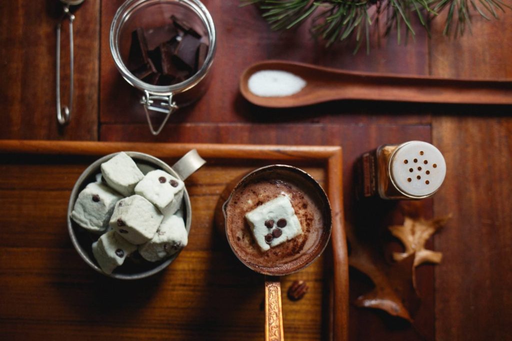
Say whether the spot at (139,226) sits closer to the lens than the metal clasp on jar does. Yes.
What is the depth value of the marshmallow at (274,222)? Estimated at 0.387 meters.
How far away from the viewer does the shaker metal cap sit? Estimated at 0.418 meters.
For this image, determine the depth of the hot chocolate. It's about 0.405 meters away.
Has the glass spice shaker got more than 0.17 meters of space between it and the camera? Yes.
